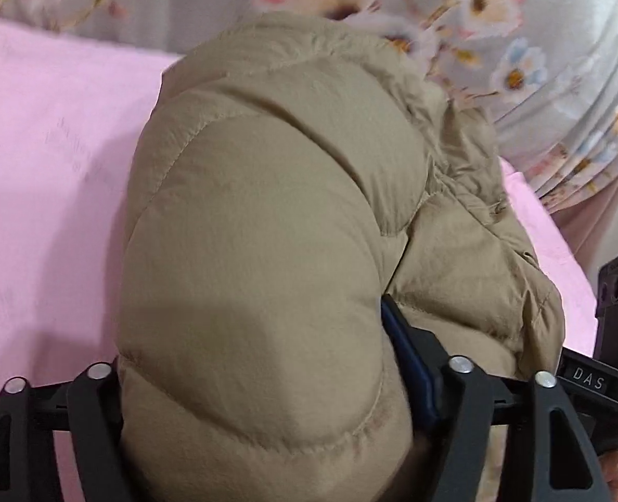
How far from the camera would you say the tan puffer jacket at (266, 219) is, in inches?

About 3.7 in.

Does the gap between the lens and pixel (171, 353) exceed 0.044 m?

Yes.

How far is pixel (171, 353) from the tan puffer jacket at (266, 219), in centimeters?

About 4.7 cm.

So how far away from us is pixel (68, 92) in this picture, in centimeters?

About 23.4 cm.

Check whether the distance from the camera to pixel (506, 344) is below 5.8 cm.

No.

